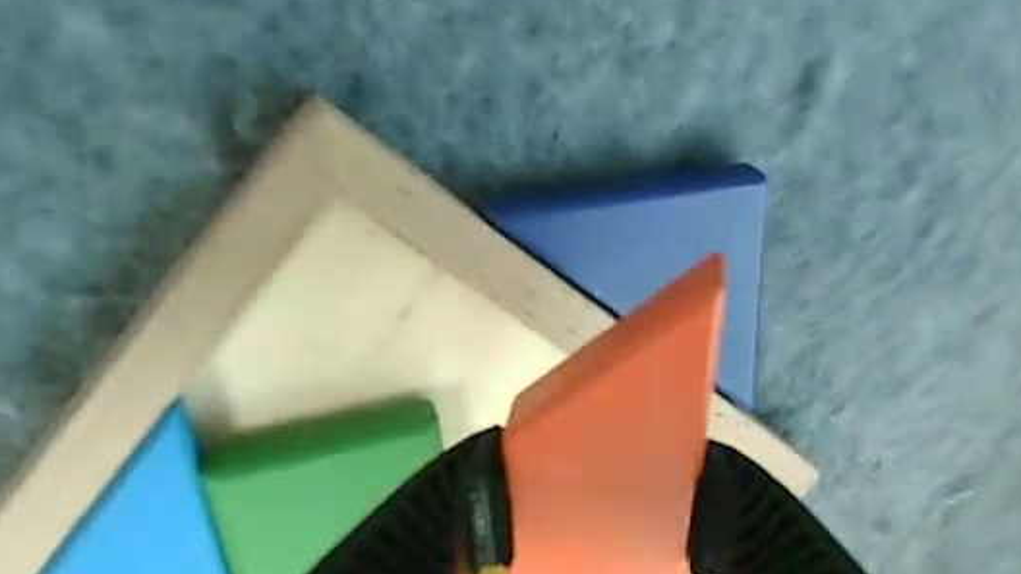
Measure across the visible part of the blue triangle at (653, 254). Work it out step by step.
Real size ≈ 2.8 cm
Edge pixels: (614, 310), (714, 171)
Apparent size = sqrt((714 - 614)^2 + (310 - 171)^2) = 171 px
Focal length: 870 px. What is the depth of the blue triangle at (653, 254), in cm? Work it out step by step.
Distance from the camera = focal length * real size / apparent size = 870 * 2.8 / 171 = 14.2 cm
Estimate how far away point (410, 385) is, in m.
0.140
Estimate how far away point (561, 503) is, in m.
0.116
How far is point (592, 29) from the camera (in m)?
0.133
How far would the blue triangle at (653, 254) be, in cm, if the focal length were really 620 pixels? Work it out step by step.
Distance from the camera = focal length * real size / apparent size = 620 * 2.8 / 171 = 10.2 cm
